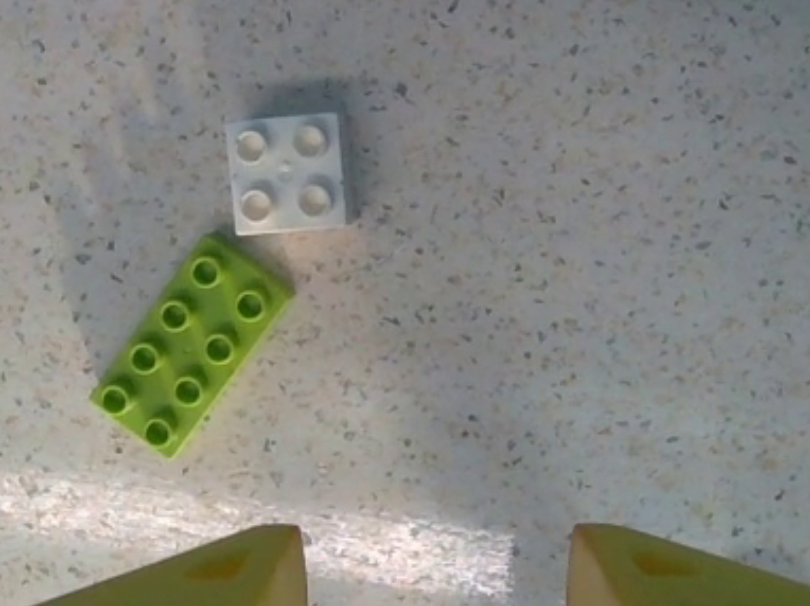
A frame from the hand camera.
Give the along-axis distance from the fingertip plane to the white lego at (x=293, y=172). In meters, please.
0.146
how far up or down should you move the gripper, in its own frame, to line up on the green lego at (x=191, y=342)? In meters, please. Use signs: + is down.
0.058
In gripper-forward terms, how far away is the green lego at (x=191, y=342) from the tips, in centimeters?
14.0
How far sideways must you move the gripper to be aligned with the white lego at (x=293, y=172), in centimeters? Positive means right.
-3.7
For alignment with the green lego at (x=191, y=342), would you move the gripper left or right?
left
